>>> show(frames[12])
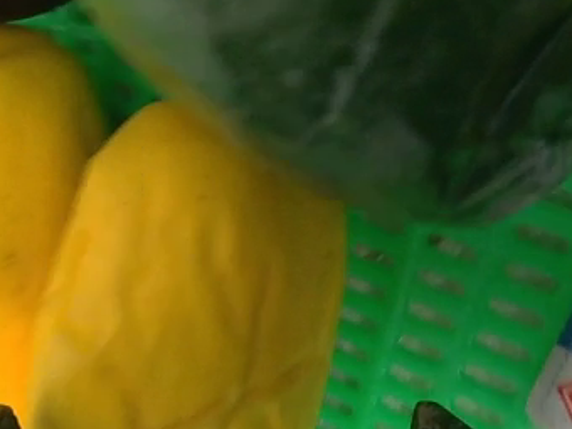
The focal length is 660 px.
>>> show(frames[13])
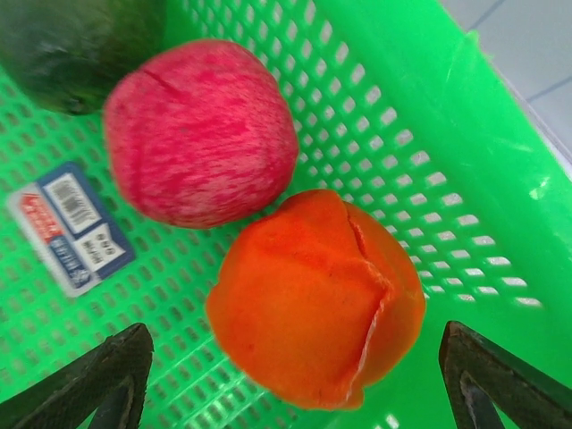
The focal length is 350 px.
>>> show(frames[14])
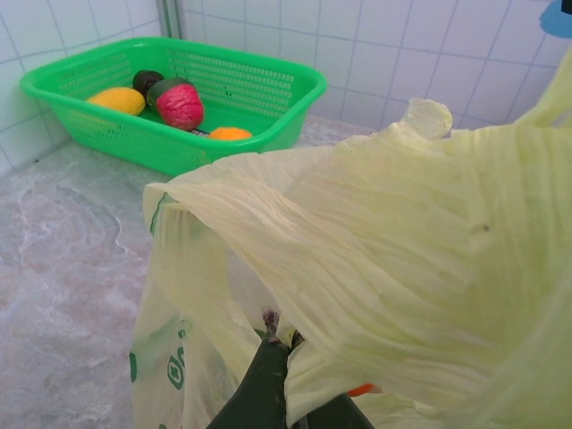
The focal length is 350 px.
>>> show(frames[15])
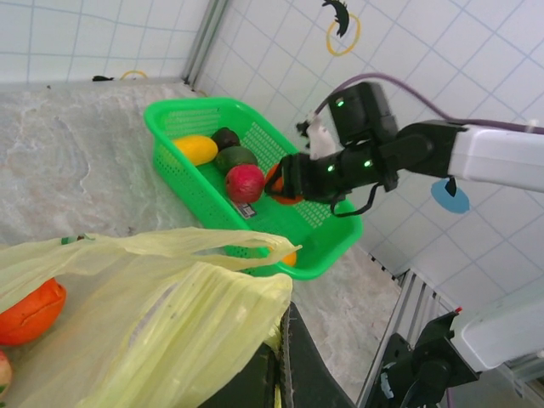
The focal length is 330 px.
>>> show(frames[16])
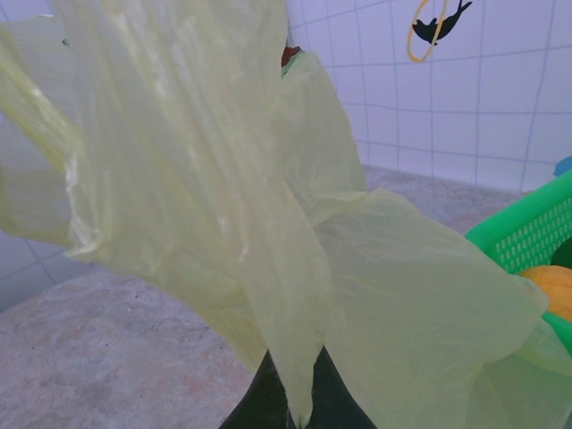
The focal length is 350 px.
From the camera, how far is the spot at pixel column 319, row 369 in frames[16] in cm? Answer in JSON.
{"answer_cm": 6.8}
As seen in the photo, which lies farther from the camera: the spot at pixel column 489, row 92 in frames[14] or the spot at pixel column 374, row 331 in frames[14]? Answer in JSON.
{"answer": "spot at pixel column 489, row 92 in frames[14]"}
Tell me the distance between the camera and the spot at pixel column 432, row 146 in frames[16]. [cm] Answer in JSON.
{"answer_cm": 62.3}
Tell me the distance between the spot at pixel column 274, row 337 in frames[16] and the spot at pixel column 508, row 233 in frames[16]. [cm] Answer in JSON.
{"answer_cm": 28.9}
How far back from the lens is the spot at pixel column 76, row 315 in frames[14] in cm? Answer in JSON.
{"answer_cm": 31.2}
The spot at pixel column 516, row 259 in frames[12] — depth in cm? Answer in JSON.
{"answer_cm": 9.9}
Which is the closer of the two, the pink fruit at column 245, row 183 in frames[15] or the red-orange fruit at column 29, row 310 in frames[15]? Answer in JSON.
{"answer": "red-orange fruit"}
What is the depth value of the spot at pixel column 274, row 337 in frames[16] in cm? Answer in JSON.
{"answer_cm": 7.9}
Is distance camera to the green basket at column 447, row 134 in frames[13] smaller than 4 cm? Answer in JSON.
{"answer": false}
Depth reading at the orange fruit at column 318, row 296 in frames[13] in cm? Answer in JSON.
{"answer_cm": 10.2}
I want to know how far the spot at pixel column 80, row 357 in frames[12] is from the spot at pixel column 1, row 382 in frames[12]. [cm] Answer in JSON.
{"answer_cm": 4.2}
